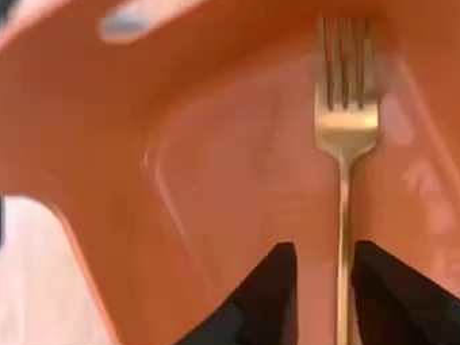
Question: How far to the left or right of where the gripper is pointing is the orange tray seen at column 89, row 156? Reply in plain English.
Answer: 7.7 centimetres to the left, more or less.

Question: How far to the left or right of where the gripper is pointing is the gold fork seen at column 344, row 127? Reply in plain English.
Answer: 1.4 centimetres to the right, more or less.

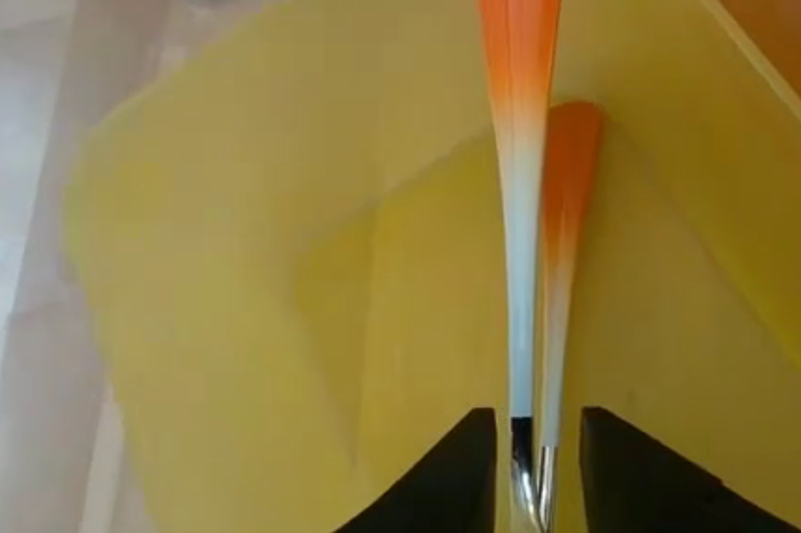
Question: How far to the left or right of where the gripper is pointing is the yellow tray seen at column 249, row 303? Reply in plain English.
Answer: 8.1 centimetres to the left, more or less.

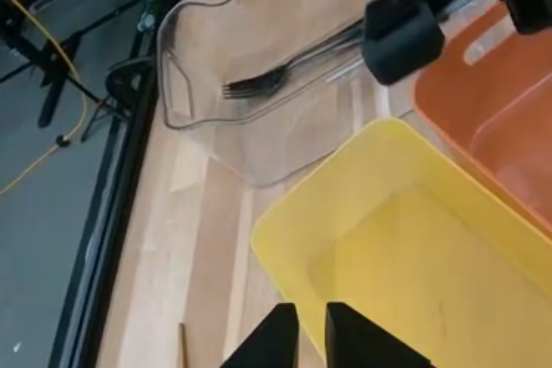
Question: How far to the left or right of where the gripper is pointing is the yellow tray seen at column 436, row 269? Reply in plain English.
Answer: 10.4 centimetres to the right, more or less.

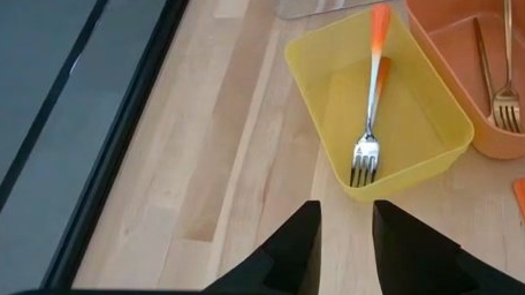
Question: How far to the left or right of where the gripper is pointing is the orange handle seen at column 373, row 101? Reply in plain English.
Answer: 5.5 centimetres to the right, more or less.

